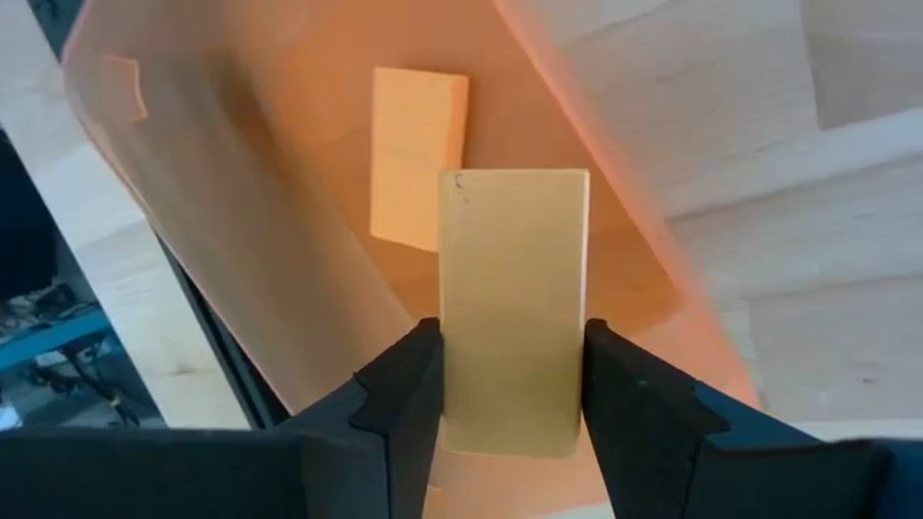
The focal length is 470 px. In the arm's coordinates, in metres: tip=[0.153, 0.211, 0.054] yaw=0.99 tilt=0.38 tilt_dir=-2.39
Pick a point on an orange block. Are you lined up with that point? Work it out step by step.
Orange block: at (512, 309)
Spot straight below the gripper: (508, 346)
Gap right in the image ≈ 0.005 m
Gap up in the image ≈ 0.014 m
Image right, in the arm's axes = (cos(yaw), sin(yaw)) = (cos(0.99), sin(0.99)) = (0.549, 0.836)
Image up, in the arm's axes = (-sin(yaw), cos(yaw)) = (-0.836, 0.549)
Move = gap right × image right + gap up × image up = 0.005 × (0.549, 0.836) + 0.014 × (-0.836, 0.549) = (-0.009, 0.012) m
New position = tip + move = (0.153, 0.211) + (-0.009, 0.012) = (0.144, 0.223) m
Distance to move = √((-0.009)² + 0.012²) = 0.015 m
Lined up (within 0.02 m)? 0.015 < 0.02, so yes
